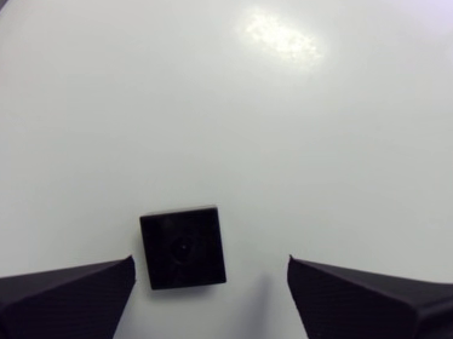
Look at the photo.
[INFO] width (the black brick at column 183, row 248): 32 mm
